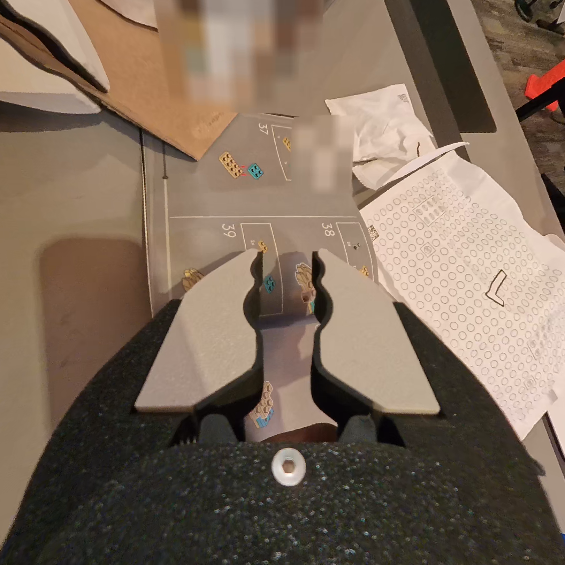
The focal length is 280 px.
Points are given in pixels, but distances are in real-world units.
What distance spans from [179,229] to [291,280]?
0.210 feet

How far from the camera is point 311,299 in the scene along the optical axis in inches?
6.18

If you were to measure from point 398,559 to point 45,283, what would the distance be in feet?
0.562

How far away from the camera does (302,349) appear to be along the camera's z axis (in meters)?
0.183

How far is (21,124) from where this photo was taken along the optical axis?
0.148 meters

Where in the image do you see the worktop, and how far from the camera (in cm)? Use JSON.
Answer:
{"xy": [44, 192], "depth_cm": 14.7}

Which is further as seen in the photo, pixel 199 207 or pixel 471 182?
pixel 471 182

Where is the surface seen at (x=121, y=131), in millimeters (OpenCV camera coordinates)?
(-97, -91, 167)

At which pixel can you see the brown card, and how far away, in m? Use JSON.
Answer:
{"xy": [141, 83], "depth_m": 0.173}

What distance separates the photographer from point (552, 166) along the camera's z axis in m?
2.221

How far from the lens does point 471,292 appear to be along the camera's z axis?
212 millimetres

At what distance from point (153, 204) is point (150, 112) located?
67 millimetres

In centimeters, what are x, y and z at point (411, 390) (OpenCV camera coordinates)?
(3.1, 2.6, 6.8)

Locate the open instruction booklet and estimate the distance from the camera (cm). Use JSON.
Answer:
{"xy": [206, 199], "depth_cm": 16.1}

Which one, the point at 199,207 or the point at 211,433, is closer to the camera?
the point at 211,433

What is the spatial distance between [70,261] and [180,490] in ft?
0.467

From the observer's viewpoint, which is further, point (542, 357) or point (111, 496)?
point (542, 357)

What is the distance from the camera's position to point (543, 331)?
0.727 feet

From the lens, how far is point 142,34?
0.181 meters

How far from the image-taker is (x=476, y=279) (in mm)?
215
